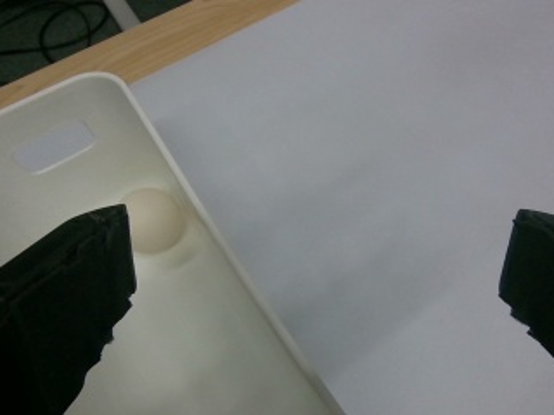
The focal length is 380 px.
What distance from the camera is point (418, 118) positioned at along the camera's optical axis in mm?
282

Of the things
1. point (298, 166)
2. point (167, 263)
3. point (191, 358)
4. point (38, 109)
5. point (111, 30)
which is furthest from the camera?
point (111, 30)

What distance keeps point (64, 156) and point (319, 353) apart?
9.20 inches

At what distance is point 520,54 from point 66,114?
1.113 ft

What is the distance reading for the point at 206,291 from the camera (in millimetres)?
228

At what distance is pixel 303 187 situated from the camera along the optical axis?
0.852 ft

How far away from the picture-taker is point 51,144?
0.959 ft

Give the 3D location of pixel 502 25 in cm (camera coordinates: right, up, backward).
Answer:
(19.8, 16.0, -32.4)

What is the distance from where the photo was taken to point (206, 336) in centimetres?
21.7

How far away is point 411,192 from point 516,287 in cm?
17.9

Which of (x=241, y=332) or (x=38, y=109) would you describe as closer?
(x=38, y=109)

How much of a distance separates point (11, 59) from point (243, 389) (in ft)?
5.332

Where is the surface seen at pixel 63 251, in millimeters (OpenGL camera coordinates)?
(-38, -8, -67)

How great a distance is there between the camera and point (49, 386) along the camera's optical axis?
0.061 meters

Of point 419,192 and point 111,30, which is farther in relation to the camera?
point 111,30

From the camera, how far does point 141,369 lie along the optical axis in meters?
0.211

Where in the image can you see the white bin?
(201, 227)

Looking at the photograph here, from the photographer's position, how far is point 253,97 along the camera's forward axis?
0.989 ft
